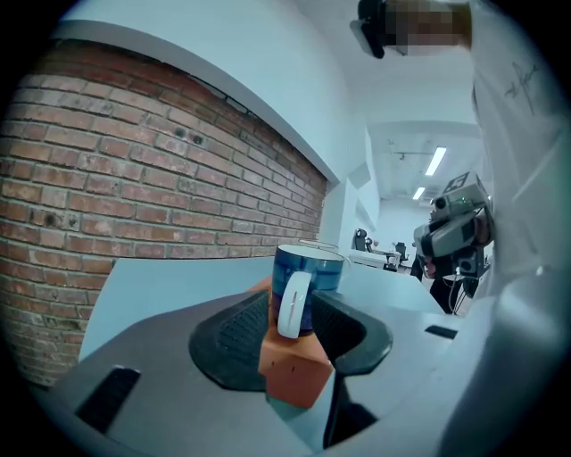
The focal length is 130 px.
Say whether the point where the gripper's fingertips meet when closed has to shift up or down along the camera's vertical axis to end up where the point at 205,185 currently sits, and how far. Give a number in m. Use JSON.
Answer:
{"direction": "up", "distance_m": 0.210}

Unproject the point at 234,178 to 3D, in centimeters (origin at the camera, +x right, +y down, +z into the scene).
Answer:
(-22.5, -20.9, 52.3)

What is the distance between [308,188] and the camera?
0.967 meters

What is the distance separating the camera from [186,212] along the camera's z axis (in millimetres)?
401

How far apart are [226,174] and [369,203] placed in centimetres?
292.2

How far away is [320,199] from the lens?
1.148 meters

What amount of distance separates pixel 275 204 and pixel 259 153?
28.1cm

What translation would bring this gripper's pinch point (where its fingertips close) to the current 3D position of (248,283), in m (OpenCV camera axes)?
(-0.124, 0.110, 0.261)

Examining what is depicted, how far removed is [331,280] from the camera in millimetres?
109

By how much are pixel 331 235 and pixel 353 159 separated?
2.318ft

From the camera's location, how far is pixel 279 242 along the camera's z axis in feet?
2.619

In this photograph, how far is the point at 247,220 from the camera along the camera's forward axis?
1.985ft

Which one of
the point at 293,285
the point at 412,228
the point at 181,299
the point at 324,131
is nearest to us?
the point at 293,285

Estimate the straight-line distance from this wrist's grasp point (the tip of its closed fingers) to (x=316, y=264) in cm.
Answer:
2.8

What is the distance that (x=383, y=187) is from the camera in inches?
156.93

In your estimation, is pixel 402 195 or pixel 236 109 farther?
pixel 402 195

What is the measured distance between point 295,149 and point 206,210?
2.184 ft

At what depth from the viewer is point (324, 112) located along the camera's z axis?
771 mm

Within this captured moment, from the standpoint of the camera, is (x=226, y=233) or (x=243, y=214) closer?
(x=226, y=233)

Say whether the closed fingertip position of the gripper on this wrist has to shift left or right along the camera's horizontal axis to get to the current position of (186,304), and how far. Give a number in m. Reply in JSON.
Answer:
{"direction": "left", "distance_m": 0.207}

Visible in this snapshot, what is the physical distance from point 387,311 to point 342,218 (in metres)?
0.882

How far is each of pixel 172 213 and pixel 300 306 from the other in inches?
19.19

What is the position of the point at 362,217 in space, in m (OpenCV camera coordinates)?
(1.600, -0.227, 2.683)

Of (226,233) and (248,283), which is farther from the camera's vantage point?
(226,233)

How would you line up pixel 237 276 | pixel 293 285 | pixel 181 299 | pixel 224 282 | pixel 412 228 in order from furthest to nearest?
pixel 412 228
pixel 237 276
pixel 224 282
pixel 181 299
pixel 293 285

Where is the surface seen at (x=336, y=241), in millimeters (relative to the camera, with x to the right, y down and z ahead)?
(410, 115, 1098)

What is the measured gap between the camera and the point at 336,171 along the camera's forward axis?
1.017m
